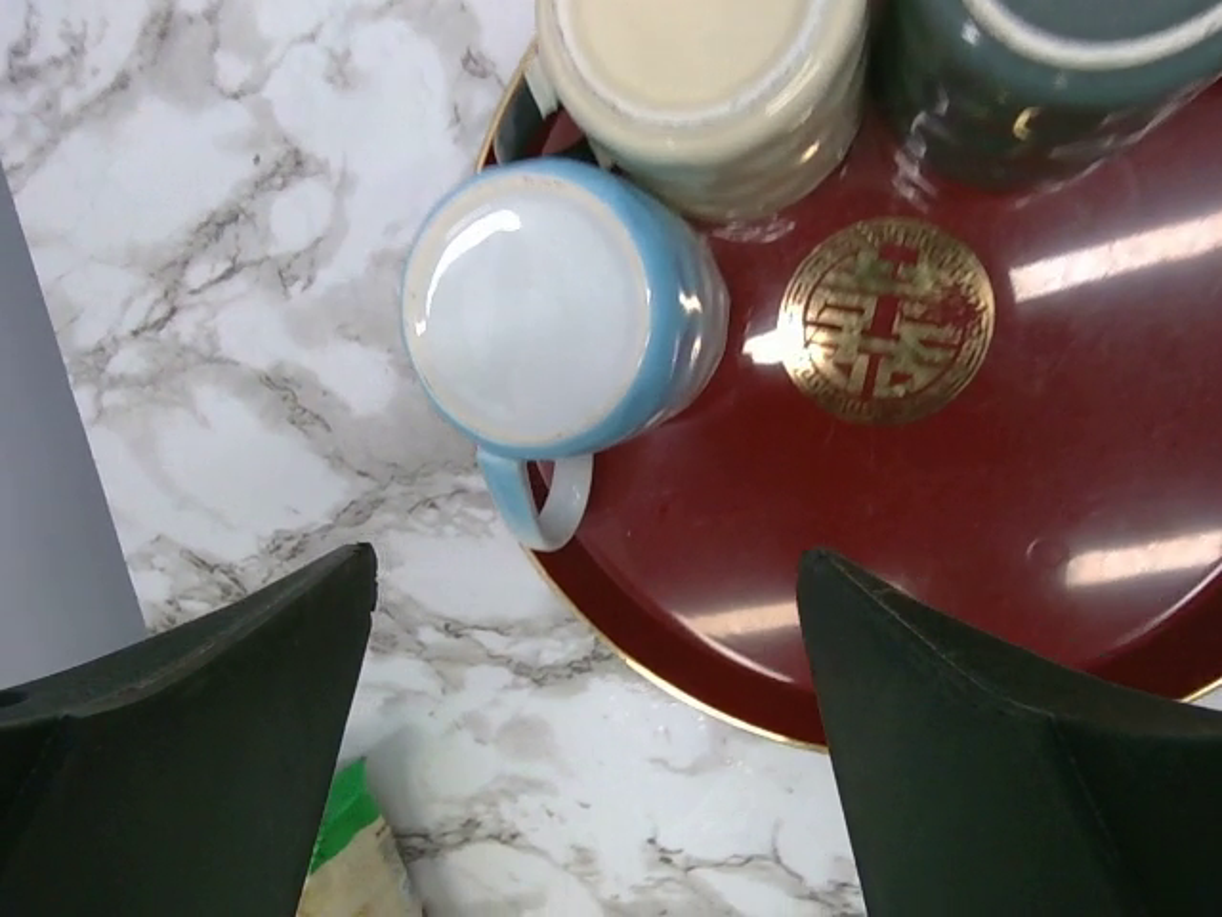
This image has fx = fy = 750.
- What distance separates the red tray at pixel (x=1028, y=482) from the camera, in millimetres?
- Approximately 254 millimetres.
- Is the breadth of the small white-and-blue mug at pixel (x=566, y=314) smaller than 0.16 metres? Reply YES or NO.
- YES
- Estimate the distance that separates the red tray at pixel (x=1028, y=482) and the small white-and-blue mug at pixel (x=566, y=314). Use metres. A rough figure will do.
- Best guess: 0.17 metres.
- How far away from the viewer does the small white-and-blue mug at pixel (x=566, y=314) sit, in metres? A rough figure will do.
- The small white-and-blue mug at pixel (x=566, y=314) sits about 0.20 metres away.
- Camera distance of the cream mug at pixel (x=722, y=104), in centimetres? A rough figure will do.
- I'd estimate 18 centimetres.
